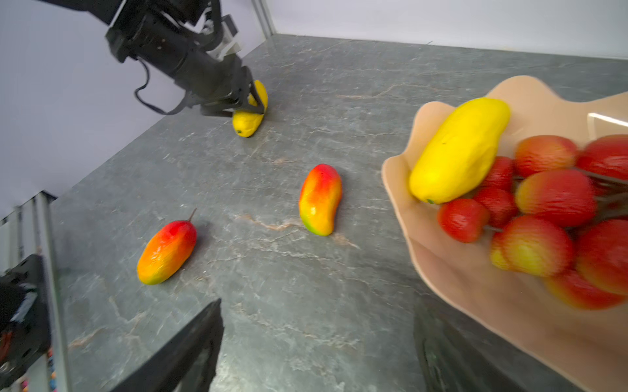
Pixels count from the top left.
<question>Quick check: how far is the peach-pink fruit bowl at <476, 305> from point <499, 350>?
1. 3 centimetres
2. 6 centimetres</question>
<answer>2</answer>
<question>For this photo, is the red berries at <499, 205> or the peach-pink fruit bowl at <476, 305> closer to the camera?
1. the red berries
2. the peach-pink fruit bowl</question>
<answer>2</answer>
<question>the depth at point <373, 222>?
1. 13 centimetres
2. 52 centimetres
3. 26 centimetres
4. 106 centimetres</question>
<answer>3</answer>
<question>Looking at this photo, would you say point <247, 143> is nearer to the camera than point <499, 350>?
1. Yes
2. No</question>
<answer>2</answer>
<question>Which sits in front relative to the camera, point <411, 362> or point <411, 146>?
1. point <411, 362>
2. point <411, 146></question>
<answer>1</answer>
